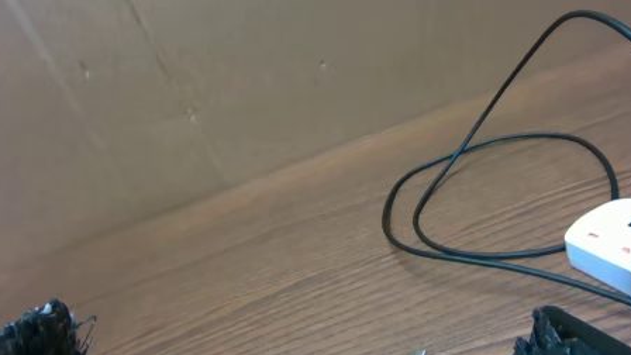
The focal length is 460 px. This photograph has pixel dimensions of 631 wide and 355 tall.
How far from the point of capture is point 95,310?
20.39 inches

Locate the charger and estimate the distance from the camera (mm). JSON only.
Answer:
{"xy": [499, 138], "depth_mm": 492}

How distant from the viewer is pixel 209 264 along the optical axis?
0.508 m

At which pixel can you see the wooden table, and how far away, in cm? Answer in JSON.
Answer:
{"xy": [258, 282], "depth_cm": 44.4}

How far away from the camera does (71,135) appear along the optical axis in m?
0.633

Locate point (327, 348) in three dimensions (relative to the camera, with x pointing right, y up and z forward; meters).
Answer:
(0.009, -0.125, 0.340)

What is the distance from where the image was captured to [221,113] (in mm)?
623

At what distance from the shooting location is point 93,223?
693 mm

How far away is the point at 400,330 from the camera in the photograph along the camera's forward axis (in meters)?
0.328

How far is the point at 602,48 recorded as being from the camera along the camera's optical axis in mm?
584

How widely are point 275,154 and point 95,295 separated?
29.0 centimetres

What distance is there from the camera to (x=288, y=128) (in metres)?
0.635

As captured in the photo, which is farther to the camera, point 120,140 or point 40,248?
point 40,248

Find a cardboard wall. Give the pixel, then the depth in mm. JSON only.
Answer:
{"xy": [216, 35], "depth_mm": 579}

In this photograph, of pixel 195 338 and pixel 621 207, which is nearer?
pixel 621 207

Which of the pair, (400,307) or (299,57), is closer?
(400,307)

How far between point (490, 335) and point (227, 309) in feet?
0.767

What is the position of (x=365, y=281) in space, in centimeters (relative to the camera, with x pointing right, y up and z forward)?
(4.2, -8.6, 38.5)

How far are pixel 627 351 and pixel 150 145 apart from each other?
0.640 m

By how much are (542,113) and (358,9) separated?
0.822 feet
